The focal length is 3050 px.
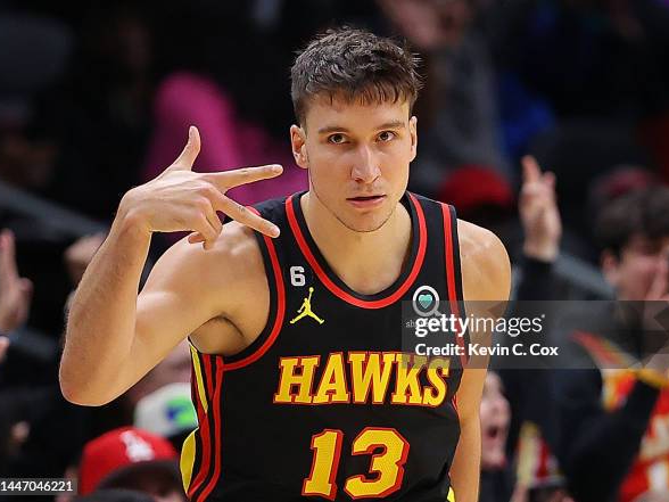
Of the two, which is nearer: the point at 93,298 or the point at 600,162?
the point at 93,298

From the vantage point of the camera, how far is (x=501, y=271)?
8421 millimetres

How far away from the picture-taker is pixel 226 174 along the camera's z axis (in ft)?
23.2

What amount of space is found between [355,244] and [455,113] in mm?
7793

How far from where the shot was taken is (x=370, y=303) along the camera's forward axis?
794 centimetres

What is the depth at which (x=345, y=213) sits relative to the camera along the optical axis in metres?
7.69

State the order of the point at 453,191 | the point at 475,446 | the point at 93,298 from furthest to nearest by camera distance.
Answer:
1. the point at 453,191
2. the point at 475,446
3. the point at 93,298

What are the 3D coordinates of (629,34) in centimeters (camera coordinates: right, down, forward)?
(163, -119, 1686)

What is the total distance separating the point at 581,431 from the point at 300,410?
3.23 meters

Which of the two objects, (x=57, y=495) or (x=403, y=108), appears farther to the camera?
(x=57, y=495)

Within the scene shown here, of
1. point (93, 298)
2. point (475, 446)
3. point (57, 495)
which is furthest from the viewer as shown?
point (57, 495)

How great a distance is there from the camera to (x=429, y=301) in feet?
26.5

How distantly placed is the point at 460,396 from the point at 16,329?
4.21 m

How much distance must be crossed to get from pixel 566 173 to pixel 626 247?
3.79 metres

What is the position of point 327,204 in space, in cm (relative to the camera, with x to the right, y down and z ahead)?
(-2, -12, 777)

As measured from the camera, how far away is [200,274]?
7.61m

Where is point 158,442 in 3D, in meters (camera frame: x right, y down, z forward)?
(-0.58, 0.64, 10.16)

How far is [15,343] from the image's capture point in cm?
1302

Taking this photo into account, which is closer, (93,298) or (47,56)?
(93,298)

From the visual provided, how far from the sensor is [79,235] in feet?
44.9

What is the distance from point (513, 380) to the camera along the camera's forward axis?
1123 centimetres

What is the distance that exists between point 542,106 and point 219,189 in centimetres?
975

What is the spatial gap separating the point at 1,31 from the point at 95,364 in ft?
27.6
